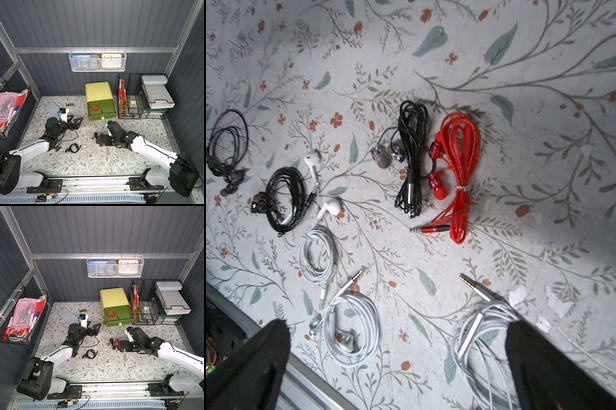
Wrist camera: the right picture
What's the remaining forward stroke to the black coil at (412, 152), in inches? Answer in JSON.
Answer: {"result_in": 5.5}
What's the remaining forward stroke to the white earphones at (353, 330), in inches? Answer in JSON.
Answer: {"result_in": 3.9}
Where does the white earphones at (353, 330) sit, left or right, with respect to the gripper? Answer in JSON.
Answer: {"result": "left"}
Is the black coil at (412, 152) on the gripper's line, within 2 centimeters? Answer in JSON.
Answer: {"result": false}
